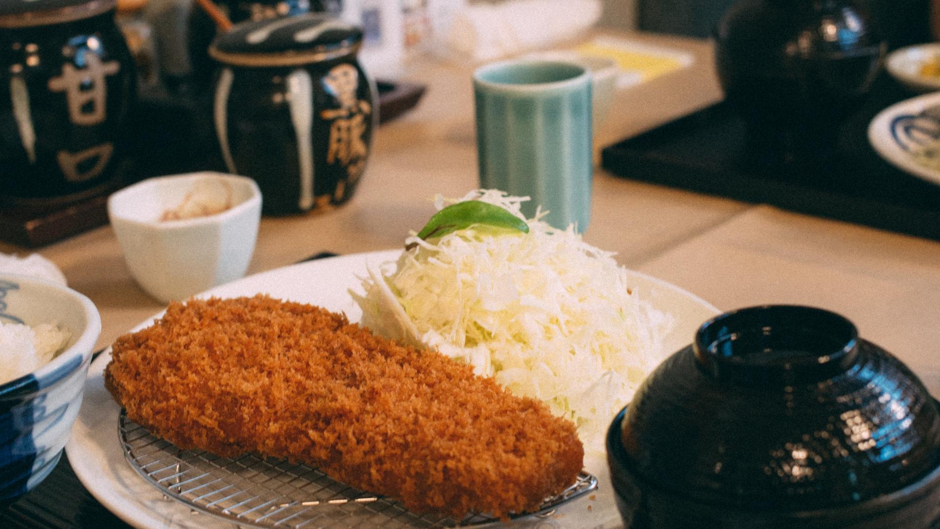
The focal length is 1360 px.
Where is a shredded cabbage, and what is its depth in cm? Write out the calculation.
Pixel: (523, 314)
Endpoints: (370, 269), (658, 362)
Apparent size = √((658 - 370)² + (362 - 269)²) = 303 px
True size ≈ 13.0 cm
Depth = focal length × true size / apparent size = 1360 × 13.0 / 303 = 58.3 cm
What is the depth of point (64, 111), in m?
0.739
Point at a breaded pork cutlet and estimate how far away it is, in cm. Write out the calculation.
Pixel: (341, 405)
Endpoints: (116, 345), (578, 468)
Apparent size = √((578 - 116)² + (468 - 345)²) = 478 px
True size ≈ 18.3 cm
Depth = focal length × true size / apparent size = 1360 × 18.3 / 478 = 52.1 cm
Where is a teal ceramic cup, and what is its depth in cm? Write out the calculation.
Pixel: (538, 136)
Endpoints: (515, 61), (564, 227)
Apparent size = √((564 - 515)² + (227 - 61)²) = 173 px
True size ≈ 8.9 cm
Depth = focal length × true size / apparent size = 1360 × 8.9 / 173 = 70.0 cm
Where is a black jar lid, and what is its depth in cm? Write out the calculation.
Pixel: (286, 41)
Endpoints: (209, 49), (361, 34)
Apparent size = √((361 - 209)² + (49 - 34)²) = 153 px
True size ≈ 8.3 cm
Depth = focal length × true size / apparent size = 1360 × 8.3 / 153 = 73.8 cm
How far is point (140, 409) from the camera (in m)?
0.531
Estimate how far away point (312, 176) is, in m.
0.760
